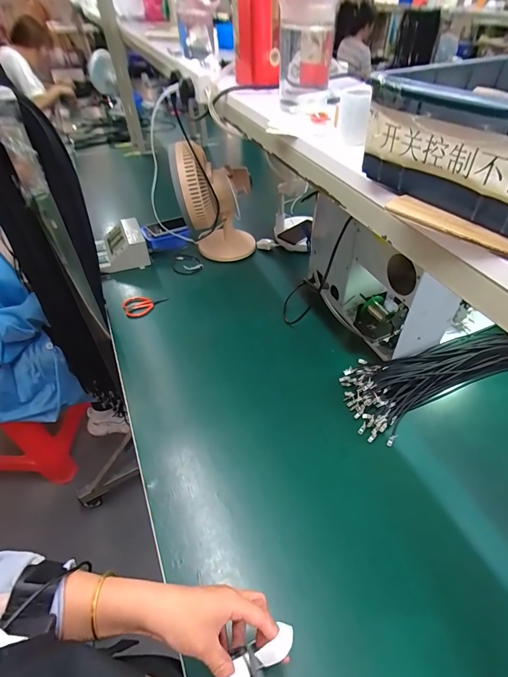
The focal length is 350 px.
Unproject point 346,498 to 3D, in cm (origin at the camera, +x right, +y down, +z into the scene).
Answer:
(17.3, 29.9, 62.9)

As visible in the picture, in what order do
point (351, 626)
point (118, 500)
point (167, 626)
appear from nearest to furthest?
point (167, 626)
point (351, 626)
point (118, 500)

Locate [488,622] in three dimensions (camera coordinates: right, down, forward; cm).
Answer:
(34.2, 41.7, 47.4)

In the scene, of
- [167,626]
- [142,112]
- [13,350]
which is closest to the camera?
[167,626]

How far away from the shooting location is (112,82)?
2271 mm

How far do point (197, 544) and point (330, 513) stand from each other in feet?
0.780

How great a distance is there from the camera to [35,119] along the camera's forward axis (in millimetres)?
691

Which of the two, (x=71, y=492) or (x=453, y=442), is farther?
(x=71, y=492)

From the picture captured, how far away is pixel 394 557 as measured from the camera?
55.7 centimetres

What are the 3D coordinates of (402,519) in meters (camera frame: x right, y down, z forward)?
(0.264, 0.324, 0.596)

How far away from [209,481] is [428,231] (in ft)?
1.769

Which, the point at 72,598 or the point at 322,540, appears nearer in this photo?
the point at 72,598

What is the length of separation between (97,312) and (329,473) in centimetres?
70.4

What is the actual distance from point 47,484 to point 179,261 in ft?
3.426

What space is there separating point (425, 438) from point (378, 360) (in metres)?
0.214

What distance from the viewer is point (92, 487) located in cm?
122.8

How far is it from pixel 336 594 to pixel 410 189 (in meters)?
0.576

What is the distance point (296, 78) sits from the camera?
0.547 meters

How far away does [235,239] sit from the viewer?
1.187 meters

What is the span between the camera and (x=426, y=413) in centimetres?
71.5

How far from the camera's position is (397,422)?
69.7cm

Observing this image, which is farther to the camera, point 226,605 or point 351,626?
point 351,626

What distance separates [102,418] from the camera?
4.241 feet
